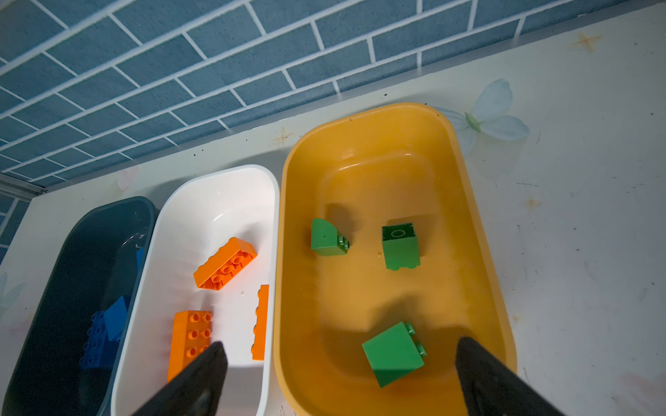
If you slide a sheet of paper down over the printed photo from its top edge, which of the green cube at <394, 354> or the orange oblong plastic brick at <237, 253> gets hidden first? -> the orange oblong plastic brick
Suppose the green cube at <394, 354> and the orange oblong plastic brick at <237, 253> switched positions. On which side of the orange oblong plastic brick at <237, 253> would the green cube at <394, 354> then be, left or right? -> left
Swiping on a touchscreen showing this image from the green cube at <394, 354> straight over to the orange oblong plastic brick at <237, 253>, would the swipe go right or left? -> left
